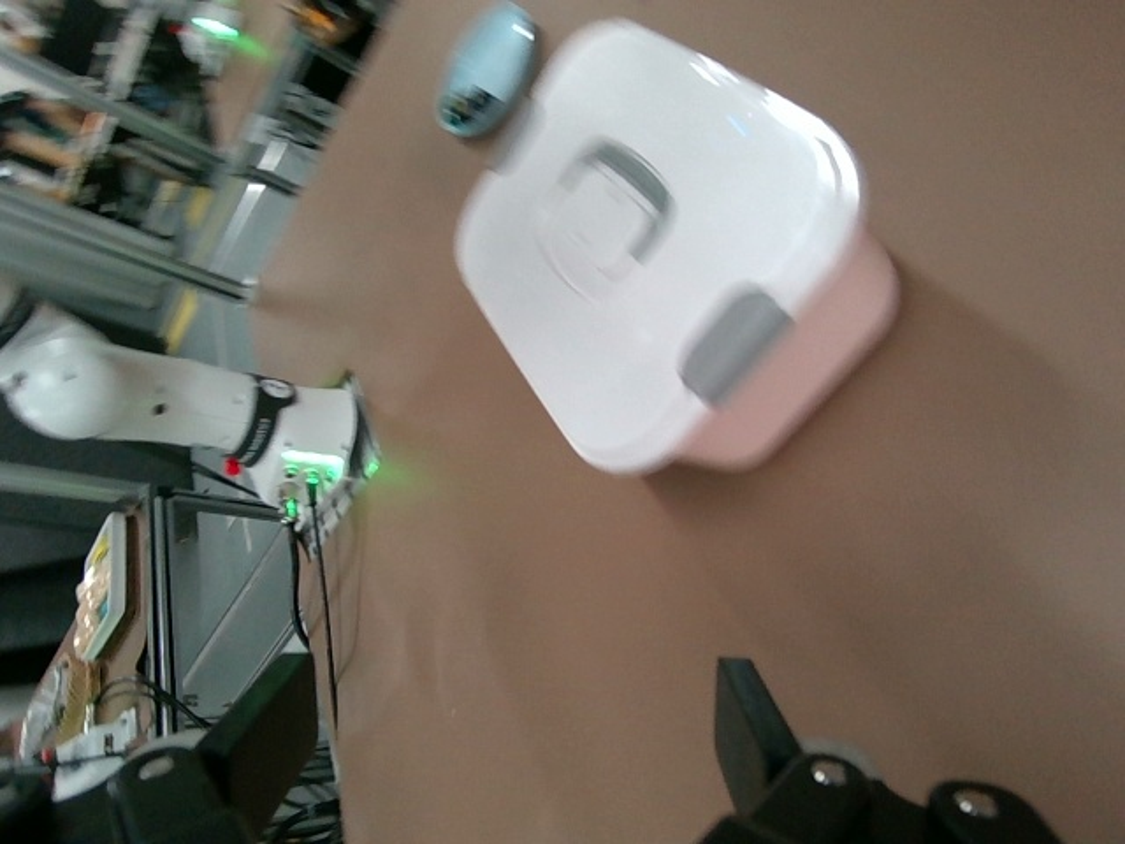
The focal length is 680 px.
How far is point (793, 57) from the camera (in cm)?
59.0
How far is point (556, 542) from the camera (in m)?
0.646
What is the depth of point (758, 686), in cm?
13.3
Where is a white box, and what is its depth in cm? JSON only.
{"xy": [667, 247], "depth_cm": 43.5}
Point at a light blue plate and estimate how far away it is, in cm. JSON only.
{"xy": [487, 67], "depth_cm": 93.2}
